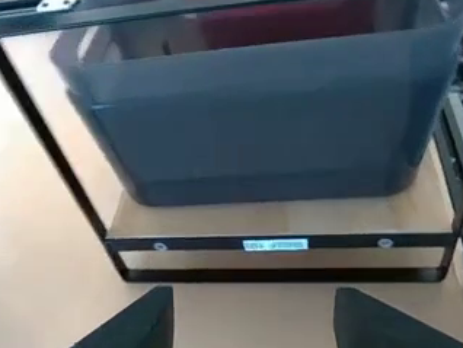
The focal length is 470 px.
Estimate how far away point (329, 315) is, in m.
0.276
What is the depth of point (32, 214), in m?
0.378
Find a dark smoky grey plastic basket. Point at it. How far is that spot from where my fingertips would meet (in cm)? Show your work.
Where the fingertips would meet: at (256, 307), depth ~ 11.0 cm
Dark smoky grey plastic basket: at (290, 120), depth ~ 22.9 cm
Ahead = object depth - fingertip depth = 22.9 - 11.0 = 11.9 cm
Right of the fingertips ~ 2.8 cm
Down from the fingertips ~ -7.0 cm
Distance = sqrt(ahead**2 + right**2 + down**2) = sqrt(11.9**2 + 2.8**2 + (-7.0)**2) = 14.1 cm
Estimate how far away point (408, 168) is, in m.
0.254
